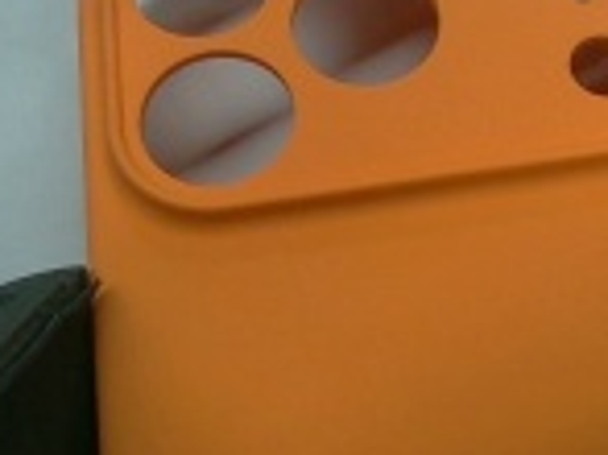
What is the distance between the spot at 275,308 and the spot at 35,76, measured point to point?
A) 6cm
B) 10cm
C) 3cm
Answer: A) 6cm
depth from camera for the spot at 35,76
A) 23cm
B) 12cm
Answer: B) 12cm
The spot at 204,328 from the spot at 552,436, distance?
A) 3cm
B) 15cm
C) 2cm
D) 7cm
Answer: A) 3cm
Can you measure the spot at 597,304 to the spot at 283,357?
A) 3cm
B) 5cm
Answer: A) 3cm
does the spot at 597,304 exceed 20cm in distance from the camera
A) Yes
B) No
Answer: B) No
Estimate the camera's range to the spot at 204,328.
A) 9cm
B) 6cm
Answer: A) 9cm
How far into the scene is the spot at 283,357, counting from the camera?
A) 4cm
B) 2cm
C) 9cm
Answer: C) 9cm
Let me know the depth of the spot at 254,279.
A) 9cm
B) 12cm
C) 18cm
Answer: A) 9cm
